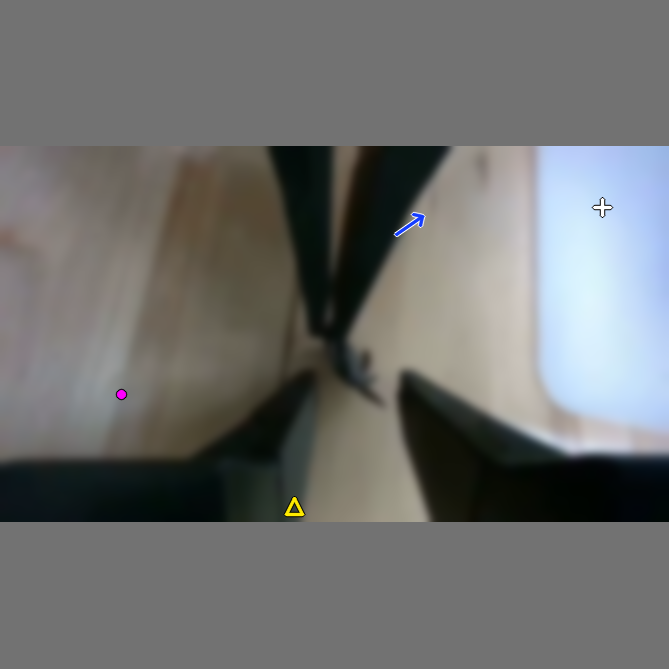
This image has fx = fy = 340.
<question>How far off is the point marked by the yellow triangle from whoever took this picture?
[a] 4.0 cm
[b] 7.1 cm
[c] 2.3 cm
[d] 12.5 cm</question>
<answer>[b] 7.1 cm</answer>
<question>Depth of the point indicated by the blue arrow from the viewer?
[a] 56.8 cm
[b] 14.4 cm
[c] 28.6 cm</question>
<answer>[b] 14.4 cm</answer>
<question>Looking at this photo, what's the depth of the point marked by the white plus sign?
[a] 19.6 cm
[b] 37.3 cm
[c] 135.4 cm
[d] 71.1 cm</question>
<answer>[a] 19.6 cm</answer>
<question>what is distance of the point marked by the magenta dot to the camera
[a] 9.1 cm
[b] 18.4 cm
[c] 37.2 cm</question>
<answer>[a] 9.1 cm</answer>
